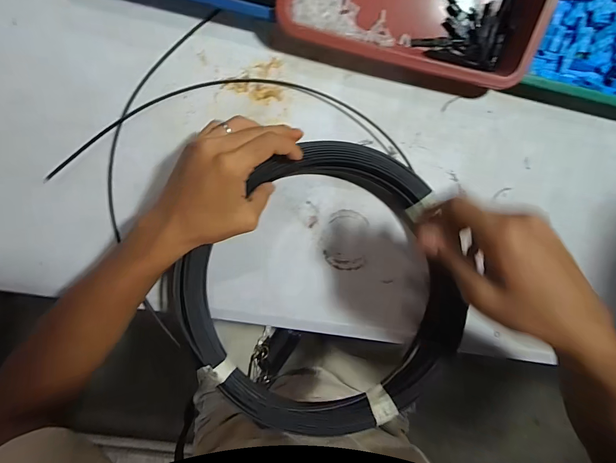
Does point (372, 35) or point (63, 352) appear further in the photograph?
point (372, 35)

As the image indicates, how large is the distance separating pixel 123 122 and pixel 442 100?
13.76 inches

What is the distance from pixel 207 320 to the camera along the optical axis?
325mm

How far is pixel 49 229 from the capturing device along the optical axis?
0.336 metres

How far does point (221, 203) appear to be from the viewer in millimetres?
279

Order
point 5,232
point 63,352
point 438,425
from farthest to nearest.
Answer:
point 438,425 → point 5,232 → point 63,352

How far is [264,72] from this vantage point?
369 millimetres

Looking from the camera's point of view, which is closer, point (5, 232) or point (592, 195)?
point (5, 232)

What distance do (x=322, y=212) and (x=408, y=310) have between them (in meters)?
0.143

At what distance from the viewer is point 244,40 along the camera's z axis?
0.368 meters

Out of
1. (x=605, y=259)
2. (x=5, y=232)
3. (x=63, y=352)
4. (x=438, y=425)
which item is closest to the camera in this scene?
(x=63, y=352)

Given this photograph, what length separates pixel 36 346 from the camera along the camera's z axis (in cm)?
29.6

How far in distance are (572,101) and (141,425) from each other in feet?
3.955

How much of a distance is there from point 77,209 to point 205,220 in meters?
0.155

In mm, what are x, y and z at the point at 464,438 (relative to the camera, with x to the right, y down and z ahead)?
(496, 653, 1078)

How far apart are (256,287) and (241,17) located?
28.7 centimetres

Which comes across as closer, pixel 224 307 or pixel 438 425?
pixel 224 307

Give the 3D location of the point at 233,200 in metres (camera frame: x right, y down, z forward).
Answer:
(-0.062, -0.026, 0.285)

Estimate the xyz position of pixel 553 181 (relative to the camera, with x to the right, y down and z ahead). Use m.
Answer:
(0.290, -0.059, 0.403)

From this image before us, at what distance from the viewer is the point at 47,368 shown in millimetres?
299

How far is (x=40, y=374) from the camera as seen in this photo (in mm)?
298

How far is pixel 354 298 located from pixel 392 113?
0.689 feet

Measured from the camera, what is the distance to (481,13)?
37.2 cm
